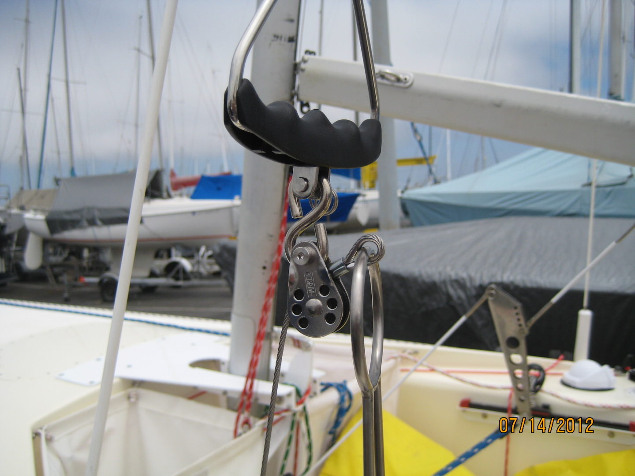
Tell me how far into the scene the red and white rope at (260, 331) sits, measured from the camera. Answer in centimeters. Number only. 174.4
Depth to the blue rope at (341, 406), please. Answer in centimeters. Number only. 191.7
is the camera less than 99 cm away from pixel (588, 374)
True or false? False
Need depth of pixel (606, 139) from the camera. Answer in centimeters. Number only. 147.6
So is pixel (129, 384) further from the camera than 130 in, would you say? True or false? False
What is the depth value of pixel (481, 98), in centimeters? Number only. 154.6
